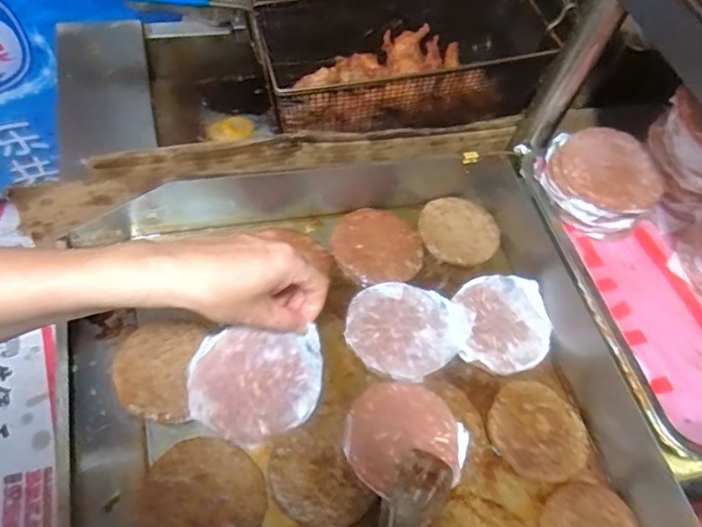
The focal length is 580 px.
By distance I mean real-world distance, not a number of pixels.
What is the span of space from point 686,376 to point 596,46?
309mm

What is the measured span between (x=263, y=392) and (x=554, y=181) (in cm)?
34.2

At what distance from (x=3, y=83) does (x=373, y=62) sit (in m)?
0.827

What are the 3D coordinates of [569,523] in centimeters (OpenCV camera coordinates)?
(18.4, 21.9, 49.0)

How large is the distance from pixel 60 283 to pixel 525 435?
1.329 feet

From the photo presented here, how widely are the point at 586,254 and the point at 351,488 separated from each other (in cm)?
32.2

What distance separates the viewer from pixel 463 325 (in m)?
0.574

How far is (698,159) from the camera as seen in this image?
52.3 centimetres

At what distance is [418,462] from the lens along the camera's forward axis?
484 millimetres

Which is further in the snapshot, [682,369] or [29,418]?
[29,418]

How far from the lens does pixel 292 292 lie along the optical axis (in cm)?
47.2

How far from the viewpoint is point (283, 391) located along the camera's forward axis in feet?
1.601

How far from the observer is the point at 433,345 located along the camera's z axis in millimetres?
565

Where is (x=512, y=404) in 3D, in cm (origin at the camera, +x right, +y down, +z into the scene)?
(15.1, 13.2, 54.5)

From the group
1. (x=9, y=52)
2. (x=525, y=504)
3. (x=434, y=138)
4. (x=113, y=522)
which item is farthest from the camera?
(x=9, y=52)

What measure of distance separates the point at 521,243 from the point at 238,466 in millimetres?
370

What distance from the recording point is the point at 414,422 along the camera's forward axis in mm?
505

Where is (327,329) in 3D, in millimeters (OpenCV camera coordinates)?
(-23, 65, 571)

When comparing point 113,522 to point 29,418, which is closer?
point 113,522

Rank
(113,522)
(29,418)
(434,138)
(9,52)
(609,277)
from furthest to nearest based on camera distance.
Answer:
(29,418) > (9,52) > (434,138) > (609,277) > (113,522)

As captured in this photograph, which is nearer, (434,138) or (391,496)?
(391,496)

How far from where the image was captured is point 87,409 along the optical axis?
50.1 cm

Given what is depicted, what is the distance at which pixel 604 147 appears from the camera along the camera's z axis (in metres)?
0.575
